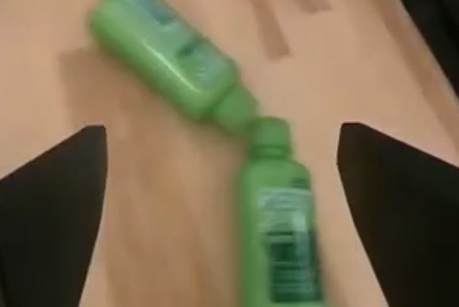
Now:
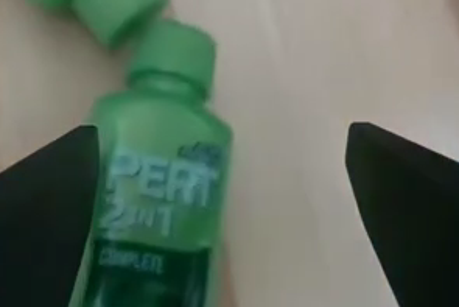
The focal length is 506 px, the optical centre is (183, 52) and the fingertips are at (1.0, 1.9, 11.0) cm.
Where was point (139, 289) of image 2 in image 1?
[285, 251]
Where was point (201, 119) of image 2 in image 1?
[292, 165]
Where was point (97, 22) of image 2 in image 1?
[227, 125]
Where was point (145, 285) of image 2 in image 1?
[288, 249]
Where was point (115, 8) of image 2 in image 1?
[240, 118]
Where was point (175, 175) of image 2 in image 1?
[290, 196]
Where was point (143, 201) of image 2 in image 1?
[279, 211]
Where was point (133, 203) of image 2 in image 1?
[274, 213]
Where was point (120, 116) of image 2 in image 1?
[253, 172]
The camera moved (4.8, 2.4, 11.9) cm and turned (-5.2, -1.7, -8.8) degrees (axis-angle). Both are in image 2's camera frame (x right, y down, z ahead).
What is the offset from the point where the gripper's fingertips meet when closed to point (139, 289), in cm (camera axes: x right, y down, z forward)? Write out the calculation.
Same point in image 1: (285, 251)
Lens distortion: small
Without the rotation = (285, 251) rotated by (5.2, 1.7, 8.8) degrees = (270, 215)
Disparity in x = 270 - 139 = 131 px
Pixels from centre = 270 - 183 = 87 px
Depth = (focal length × move right - pixels from centre × move ahead) / disparity = (506 × 4.8 - 87 × 11.9) / 131 = (2428.8 - 1035.3) / 131 = 1393.5 / 131 = 10.6 cm
Right of the camera = (x - centre x) × depth / focal length = (139 - 183) × 10.6 / 506 = -0.9 cm
Down from the camera = (y - centre y) × depth / focal length = (289 - 52) × 10.6 / 506 = 5.0 cm
From the fingertips = (right, down, depth) - fingertips = (-0.9, 5.0, 10.6) - (1.0, 1.9, 11.0) = (-1.9, 3.1, -0.4) cm
Between the fingers? no
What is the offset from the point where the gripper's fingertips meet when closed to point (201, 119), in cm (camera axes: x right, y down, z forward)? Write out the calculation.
Same point in image 1: (292, 165)
Lens distortion: small
Without the rotation = (292, 165) rotated by (5.2, 1.7, 8.8) degrees = (291, 135)
Disparity in x = 291 - 201 = 90 px
Pixels from centre = 291 - 183 = 108 px
Depth = (focal length × move right - pixels from centre × move ahead) / disparity = (506 × 4.8 - 108 × 11.9) / 90 = (2428.8 - 1285.2) / 90 = 1143.6 / 90 = 12.7 cm
Right of the camera = (x - centre x) × depth / focal length = (201 - 183) × 12.7 / 506 = 0.5 cm
Down from the camera = (y - centre y) × depth / focal length = (119 - 52) × 12.7 / 506 = 1.7 cm
From the fingertips = (right, down, depth) - fingertips = (0.5, 1.7, 12.7) - (1.0, 1.9, 11.0) = (-0.5, -0.2, 1.7) cm
Between the fingers? no
